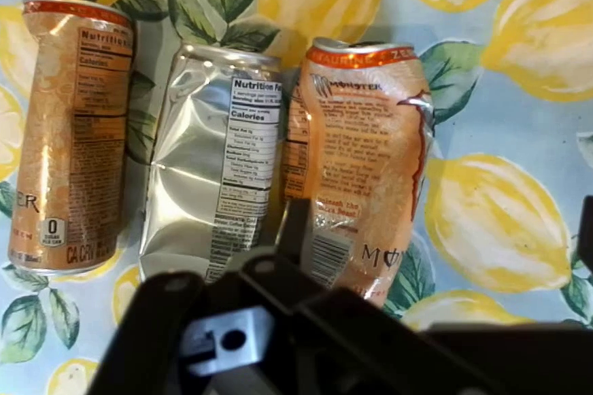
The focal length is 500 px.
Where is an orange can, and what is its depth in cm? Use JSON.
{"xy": [70, 136], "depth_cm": 27.4}
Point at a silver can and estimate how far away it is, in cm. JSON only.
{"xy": [187, 163], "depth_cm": 26.3}
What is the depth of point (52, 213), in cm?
27.7
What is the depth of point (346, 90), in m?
0.25
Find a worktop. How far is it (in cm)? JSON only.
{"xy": [550, 124], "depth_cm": 26.9}
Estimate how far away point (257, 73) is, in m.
0.26
